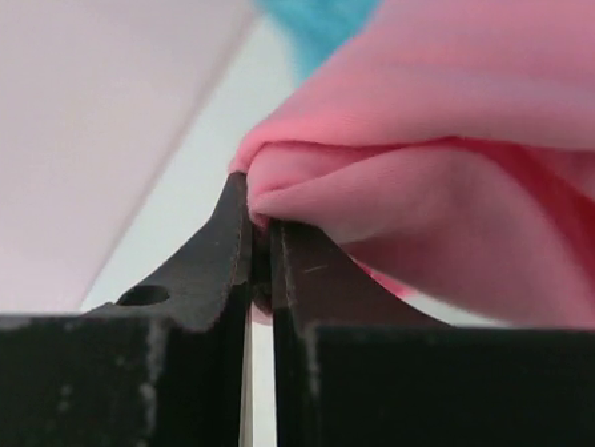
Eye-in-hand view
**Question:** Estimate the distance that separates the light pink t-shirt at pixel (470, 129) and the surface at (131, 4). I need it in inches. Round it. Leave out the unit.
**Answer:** 14

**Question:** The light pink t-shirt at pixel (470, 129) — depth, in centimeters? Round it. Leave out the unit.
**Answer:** 12

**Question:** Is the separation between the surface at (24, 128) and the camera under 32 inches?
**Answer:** yes

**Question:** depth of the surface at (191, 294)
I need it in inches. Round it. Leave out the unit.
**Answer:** 3

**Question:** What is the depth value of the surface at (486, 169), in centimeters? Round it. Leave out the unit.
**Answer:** 13

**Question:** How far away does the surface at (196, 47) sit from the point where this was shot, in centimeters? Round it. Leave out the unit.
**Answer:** 45

